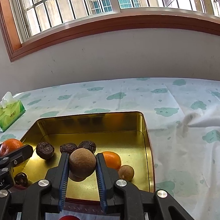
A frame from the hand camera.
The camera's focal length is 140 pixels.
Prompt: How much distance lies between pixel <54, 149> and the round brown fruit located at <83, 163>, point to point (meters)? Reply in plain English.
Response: About 0.176 m.

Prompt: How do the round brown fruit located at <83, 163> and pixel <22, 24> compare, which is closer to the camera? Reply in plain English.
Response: The round brown fruit located at <83, 163> is closer.

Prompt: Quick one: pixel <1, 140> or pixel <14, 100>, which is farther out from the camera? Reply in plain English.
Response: I think pixel <14, 100>.

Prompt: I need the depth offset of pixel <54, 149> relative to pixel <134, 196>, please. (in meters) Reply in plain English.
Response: 0.184 m behind.

